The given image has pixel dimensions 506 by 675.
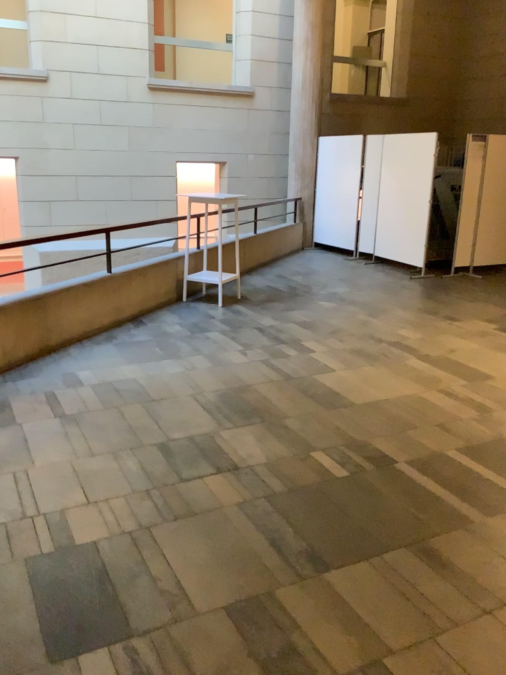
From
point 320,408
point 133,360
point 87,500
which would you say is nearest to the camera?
point 87,500

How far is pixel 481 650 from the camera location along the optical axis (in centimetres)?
211

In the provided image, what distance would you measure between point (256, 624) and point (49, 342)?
11.1ft

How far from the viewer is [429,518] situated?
9.44 ft

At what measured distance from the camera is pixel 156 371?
4.63m

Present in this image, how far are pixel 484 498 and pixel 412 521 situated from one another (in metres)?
0.46

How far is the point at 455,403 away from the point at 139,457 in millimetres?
2195

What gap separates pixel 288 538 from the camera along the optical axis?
8.86ft

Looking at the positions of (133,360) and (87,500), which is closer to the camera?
(87,500)

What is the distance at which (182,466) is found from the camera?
330 cm

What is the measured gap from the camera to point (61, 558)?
8.30 ft

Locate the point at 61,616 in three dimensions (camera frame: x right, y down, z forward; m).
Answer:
(-0.68, 0.99, 2.22)

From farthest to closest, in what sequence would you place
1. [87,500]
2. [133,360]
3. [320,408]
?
[133,360] > [320,408] > [87,500]

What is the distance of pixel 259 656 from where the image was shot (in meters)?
2.07

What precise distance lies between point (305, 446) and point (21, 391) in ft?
6.61

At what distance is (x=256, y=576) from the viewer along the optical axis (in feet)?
8.06

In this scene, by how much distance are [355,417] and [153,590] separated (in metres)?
1.96

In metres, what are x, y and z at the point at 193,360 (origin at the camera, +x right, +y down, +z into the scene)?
(-0.47, 0.18, 4.88)

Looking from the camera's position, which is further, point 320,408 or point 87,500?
point 320,408

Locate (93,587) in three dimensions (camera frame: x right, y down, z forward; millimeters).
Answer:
(-610, 954, 2368)

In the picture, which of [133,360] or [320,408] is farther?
[133,360]

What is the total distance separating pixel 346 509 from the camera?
2.93 m

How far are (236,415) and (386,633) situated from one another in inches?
76.8
